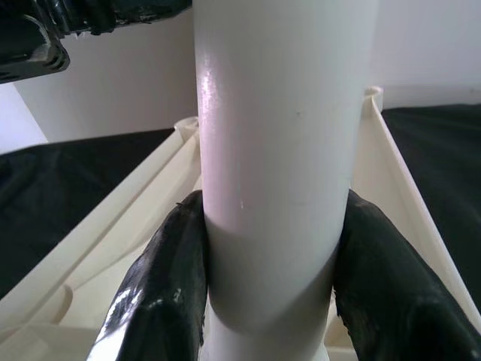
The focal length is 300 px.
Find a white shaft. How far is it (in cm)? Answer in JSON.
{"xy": [282, 63], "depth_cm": 5.8}
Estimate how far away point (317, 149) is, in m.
0.063
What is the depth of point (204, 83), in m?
0.067
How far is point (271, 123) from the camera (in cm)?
6.1
